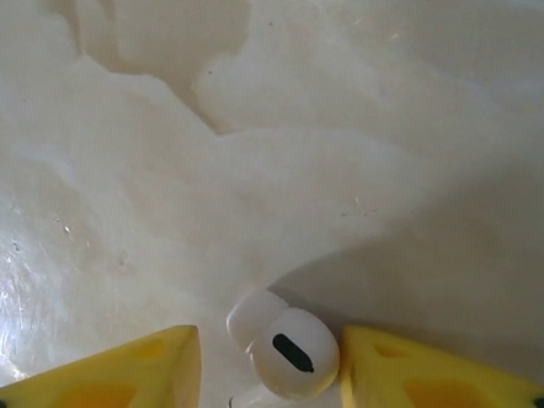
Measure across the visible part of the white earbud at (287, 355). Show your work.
Actual size ≈ 1.6 cm
Edges: (250, 357), (338, 354)
Apparent size = sqrt((338 - 250)^2 + (357 - 354)^2) = 88 px
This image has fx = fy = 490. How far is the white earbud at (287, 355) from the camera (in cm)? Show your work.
Distance from the camera = focal length * actual size / apparent size = 490 * 1.6 / 88 = 8.9 cm
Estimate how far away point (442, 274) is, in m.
0.083
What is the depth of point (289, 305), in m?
0.096
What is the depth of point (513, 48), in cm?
7.0
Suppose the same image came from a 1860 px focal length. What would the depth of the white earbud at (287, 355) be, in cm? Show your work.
Distance from the camera = focal length * actual size / apparent size = 1860 * 1.6 / 88 = 33.8 cm
